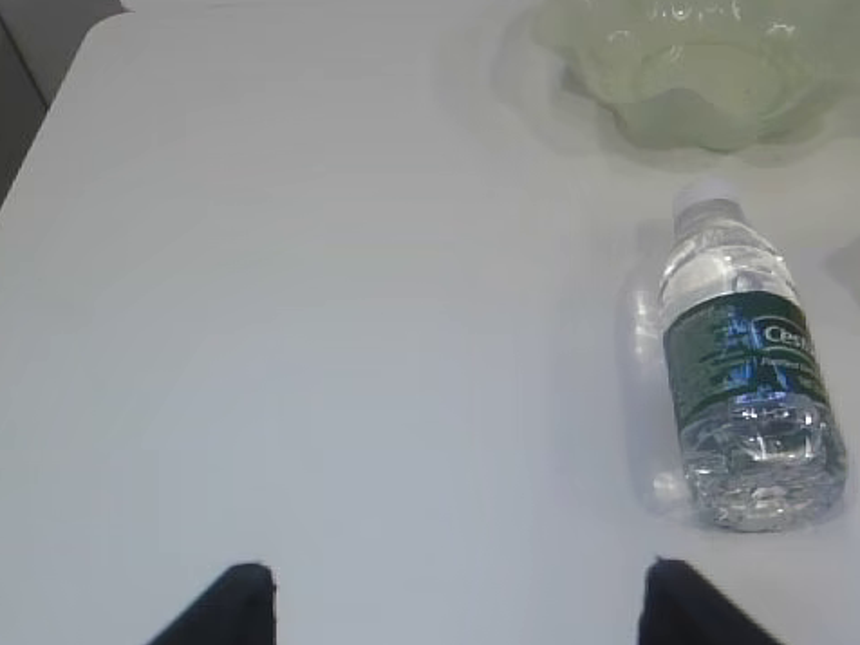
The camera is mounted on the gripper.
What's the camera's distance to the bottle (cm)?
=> 32.6 centimetres
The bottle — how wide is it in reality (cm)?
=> 5.7 centimetres
